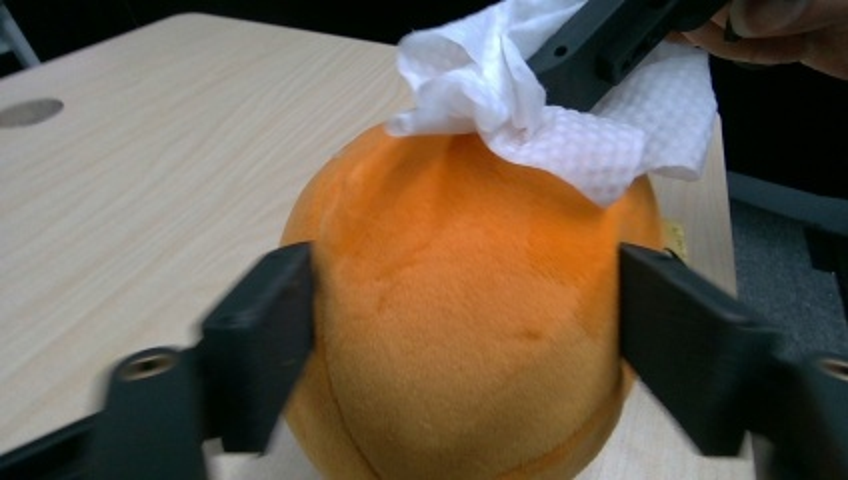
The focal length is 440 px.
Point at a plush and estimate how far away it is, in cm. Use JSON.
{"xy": [467, 381], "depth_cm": 7.9}
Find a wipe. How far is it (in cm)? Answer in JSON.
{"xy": [669, 129], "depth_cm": 10.7}
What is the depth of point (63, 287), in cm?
22.1
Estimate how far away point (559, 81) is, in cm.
10.2
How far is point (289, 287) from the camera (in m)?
0.078
